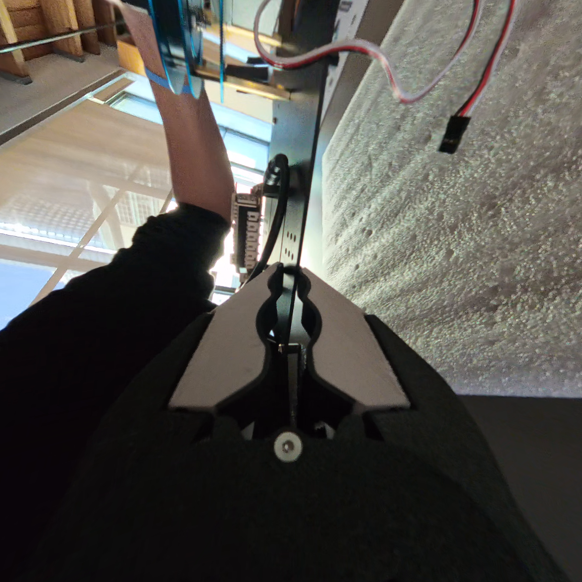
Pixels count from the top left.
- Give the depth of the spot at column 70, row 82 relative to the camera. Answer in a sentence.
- That's 292.3 cm.
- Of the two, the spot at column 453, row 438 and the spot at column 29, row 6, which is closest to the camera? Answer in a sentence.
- That's the spot at column 453, row 438.
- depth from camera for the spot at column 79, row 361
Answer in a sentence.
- I'd estimate 24.1 cm.
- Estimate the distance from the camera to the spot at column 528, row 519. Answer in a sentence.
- The camera is 7.3 cm from the spot at column 528, row 519.
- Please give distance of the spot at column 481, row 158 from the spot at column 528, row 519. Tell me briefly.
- Straight line: 13.0 cm.
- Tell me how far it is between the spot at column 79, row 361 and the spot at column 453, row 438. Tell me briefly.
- approx 31.0 cm
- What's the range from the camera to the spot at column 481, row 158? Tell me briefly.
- Depth: 10.5 cm.
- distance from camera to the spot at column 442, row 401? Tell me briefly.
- Roughly 6.4 cm from the viewpoint.
